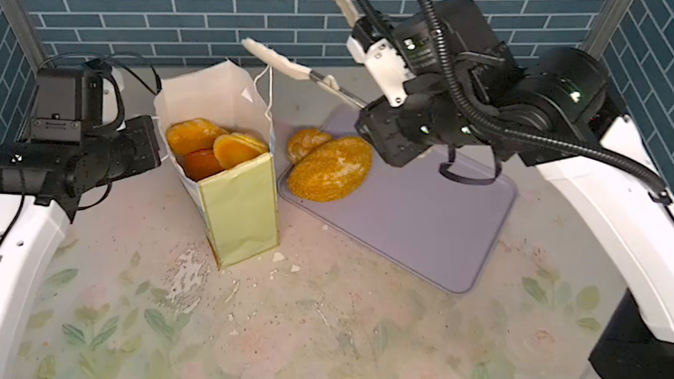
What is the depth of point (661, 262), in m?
0.413
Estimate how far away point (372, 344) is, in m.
0.865
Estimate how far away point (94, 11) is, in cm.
117.1
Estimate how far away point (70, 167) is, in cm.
51.6
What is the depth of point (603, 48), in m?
1.215
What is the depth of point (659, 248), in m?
0.412
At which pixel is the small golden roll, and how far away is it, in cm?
(301, 144), 104.4 cm
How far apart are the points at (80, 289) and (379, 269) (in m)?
0.496
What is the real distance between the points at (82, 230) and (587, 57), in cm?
85.9
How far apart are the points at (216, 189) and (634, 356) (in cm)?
49.0
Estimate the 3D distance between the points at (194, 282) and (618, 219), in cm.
68.0
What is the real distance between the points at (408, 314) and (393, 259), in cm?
9.0
